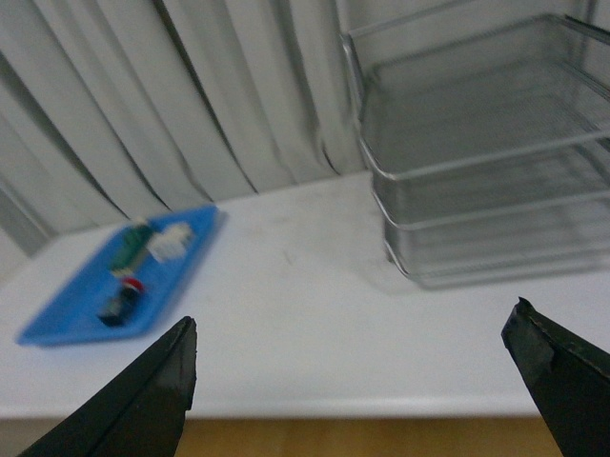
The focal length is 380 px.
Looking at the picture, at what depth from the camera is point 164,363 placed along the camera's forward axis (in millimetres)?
80

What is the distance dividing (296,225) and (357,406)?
1.142 feet

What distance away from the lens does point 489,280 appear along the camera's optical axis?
17.06 inches

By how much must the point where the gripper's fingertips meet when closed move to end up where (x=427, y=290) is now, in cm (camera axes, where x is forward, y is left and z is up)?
(35.1, -13.7, -4.6)

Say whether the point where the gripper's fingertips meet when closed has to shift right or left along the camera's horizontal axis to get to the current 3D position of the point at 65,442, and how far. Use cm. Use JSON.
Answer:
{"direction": "left", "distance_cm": 4.7}

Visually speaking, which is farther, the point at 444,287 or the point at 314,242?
the point at 314,242

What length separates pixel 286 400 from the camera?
39.8cm

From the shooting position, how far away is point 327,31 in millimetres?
560

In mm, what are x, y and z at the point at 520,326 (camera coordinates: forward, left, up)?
(94, -54, -23)

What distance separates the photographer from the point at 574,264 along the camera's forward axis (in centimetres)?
41.4

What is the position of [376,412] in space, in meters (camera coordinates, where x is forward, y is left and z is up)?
(0.364, -0.068, -0.174)

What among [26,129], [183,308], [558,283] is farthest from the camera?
[26,129]

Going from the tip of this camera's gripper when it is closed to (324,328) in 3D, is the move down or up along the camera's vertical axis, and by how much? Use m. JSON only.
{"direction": "down", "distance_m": 0.093}

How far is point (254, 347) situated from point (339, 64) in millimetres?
440

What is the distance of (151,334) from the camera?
0.551 metres

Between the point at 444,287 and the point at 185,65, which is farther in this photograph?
the point at 185,65

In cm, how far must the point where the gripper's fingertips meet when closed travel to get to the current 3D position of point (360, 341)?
34.4

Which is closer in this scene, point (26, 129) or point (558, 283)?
point (558, 283)

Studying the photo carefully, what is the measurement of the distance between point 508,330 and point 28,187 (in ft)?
3.413

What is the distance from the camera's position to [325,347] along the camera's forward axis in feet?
1.427

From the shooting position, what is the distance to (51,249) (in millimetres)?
925

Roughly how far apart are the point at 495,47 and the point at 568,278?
1.211ft

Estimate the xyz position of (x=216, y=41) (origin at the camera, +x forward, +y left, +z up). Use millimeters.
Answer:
(598, 141, 304)

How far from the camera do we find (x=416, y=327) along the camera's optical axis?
16.41 inches

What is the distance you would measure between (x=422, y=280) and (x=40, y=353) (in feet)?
1.965

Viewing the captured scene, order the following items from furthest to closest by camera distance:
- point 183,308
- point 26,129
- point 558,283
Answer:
point 26,129 > point 183,308 > point 558,283

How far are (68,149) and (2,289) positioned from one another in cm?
34.9
